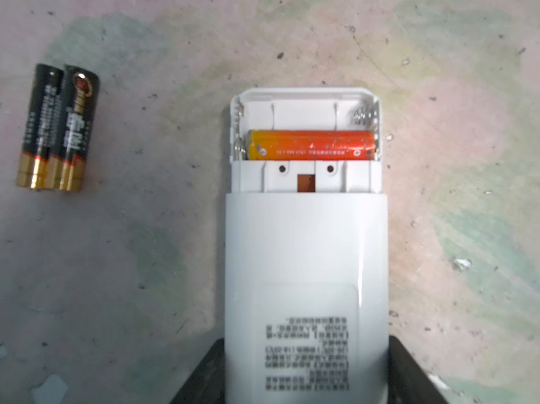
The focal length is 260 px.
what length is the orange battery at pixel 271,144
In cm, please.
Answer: 4.4
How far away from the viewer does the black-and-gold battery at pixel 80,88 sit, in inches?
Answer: 3.8
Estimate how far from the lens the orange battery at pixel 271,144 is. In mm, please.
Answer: 91
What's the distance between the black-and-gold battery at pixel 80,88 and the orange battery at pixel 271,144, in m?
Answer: 0.075
